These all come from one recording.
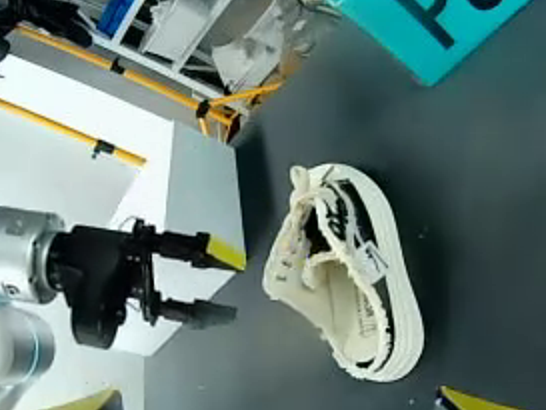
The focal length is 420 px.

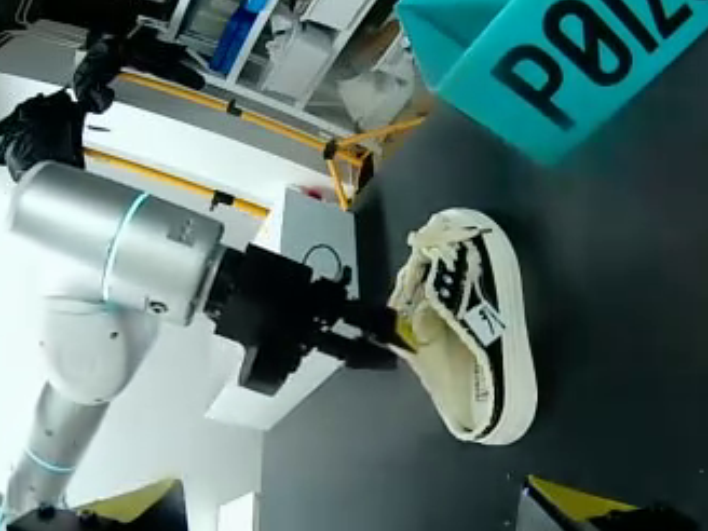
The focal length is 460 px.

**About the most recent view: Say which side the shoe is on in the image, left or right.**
right

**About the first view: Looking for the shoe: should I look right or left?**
right

